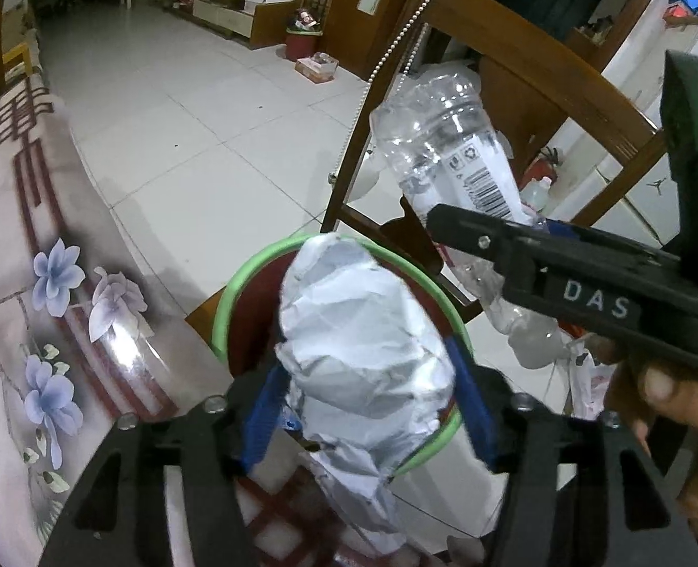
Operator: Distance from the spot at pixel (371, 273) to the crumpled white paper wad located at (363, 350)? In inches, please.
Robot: 1.0
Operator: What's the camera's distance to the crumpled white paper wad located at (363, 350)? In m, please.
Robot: 0.089
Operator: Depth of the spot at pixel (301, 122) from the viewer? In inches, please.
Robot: 58.0
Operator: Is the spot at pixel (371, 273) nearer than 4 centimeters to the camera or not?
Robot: no
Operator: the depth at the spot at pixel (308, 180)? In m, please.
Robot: 1.288
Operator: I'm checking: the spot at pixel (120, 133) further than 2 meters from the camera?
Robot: no
